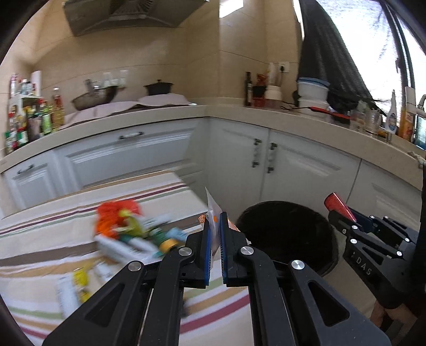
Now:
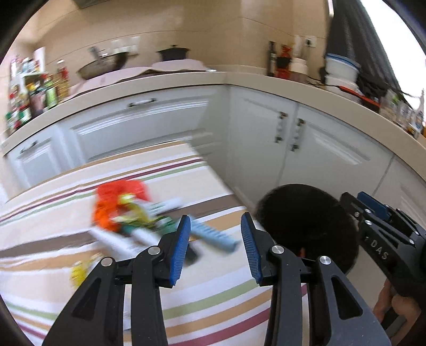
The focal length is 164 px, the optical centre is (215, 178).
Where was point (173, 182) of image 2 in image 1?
[162, 203]
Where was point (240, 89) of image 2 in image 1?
[219, 120]
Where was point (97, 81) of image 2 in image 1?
[90, 113]
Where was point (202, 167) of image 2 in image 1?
[186, 190]
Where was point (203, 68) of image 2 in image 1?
[185, 102]
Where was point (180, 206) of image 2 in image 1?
[169, 221]
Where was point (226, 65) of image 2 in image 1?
[207, 98]
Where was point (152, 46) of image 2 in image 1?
[139, 80]
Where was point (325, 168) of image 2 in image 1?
[300, 184]
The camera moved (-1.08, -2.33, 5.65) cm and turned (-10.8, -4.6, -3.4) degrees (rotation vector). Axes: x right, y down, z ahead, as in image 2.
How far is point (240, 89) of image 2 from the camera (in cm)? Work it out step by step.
In image 1: (219, 120)
Lens distortion: too large to triangulate
Depth by eye ≈ 65.0 cm
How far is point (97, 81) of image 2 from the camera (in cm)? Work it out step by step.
In image 1: (90, 113)
Lens distortion: too large to triangulate
Depth by eye ≈ 50.3 cm
